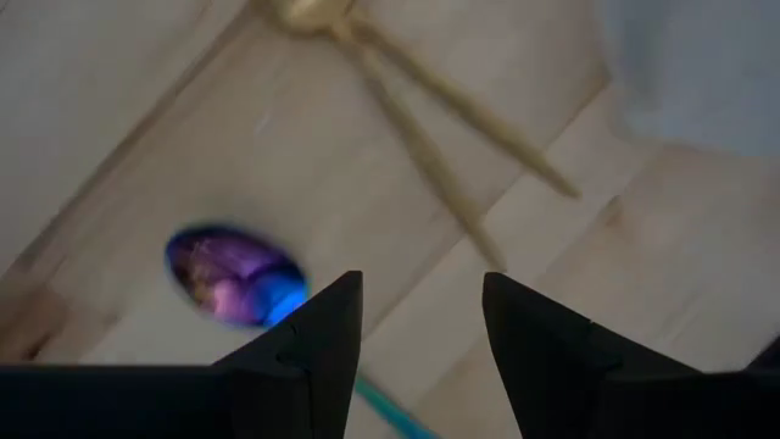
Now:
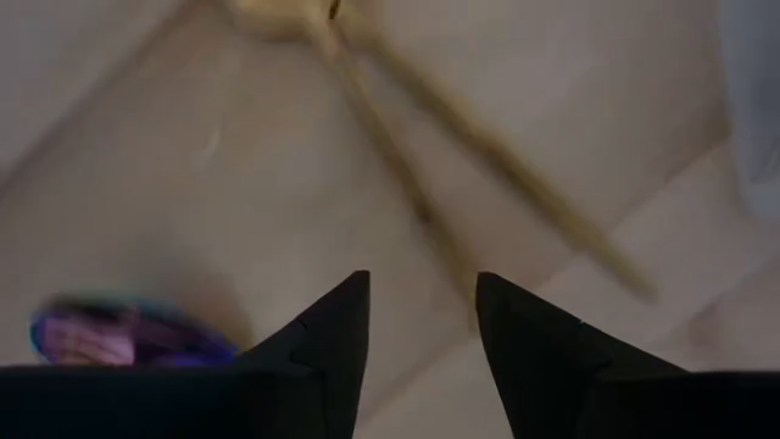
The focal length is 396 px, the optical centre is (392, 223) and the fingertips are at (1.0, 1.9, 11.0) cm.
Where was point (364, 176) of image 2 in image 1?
[377, 131]
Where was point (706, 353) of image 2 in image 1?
[619, 240]
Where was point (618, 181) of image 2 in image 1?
[546, 117]
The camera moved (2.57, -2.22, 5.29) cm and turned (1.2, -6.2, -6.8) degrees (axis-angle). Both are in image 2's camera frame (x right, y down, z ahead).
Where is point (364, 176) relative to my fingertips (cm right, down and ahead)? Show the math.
In image 1: (377, 131)
Lens distortion: small
Without the rotation = (377, 131) rotated by (-1.2, 6.2, 6.8) degrees = (430, 141)
Disparity in x = 430 - 364 = 66 px
Pixels from centre = 430 - 392 = 38 px
Depth = (focal length · move right - pixels from centre · move ahead) / disparity = (396 · 2.57 - 38 · 5.29) / 66 = (1017.72 - 201.02) / 66 = 816.7 / 66 = 12.4 cm
Right of the camera = (x - centre x) · depth / focal length = (364 - 392) · 12.4 / 396 = -0.9 cm
Down from the camera = (y - centre y) · depth / focal length = (176 - 223) · 12.4 / 396 = -1.5 cm
From the fingertips = (right, down, depth) - fingertips = (-0.9, -1.5, 12.4) - (1.0, 1.9, 11.0) = (-1.9, -3.4, 1.4) cm
Between the fingers? no
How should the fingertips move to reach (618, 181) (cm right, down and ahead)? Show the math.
In image 1: (546, 117)
Lens distortion: small
Without the rotation = (546, 117) rotated by (-1.2, 6.2, 6.8) degrees = (608, 143)
Disparity in y = 143 - 181 = -38 px
Pixels from centre = 143 - 223 = -80 px
Depth = (focal length · move down - pixels from centre · move ahead) / disparity = (396 · (-2.22) - (-80) · 5.29) / (-38) = (-879.12 - (-423.2)) / (-38) = -455.92 / (-38) = 12.0 cm
Right of the camera = (x - centre x) · depth / focal length = (618 - 392) · 12.0 / 396 = 6.8 cm
Down from the camera = (y - centre y) · depth / focal length = (181 - 223) · 12.0 / 396 = -1.3 cm
From the fingertips = (right, down, depth) - fingertips = (6.8, -1.3, 12.0) - (1.0, 1.9, 11.0) = (5.8, -3.2, 1.0) cm
Between the fingers? no
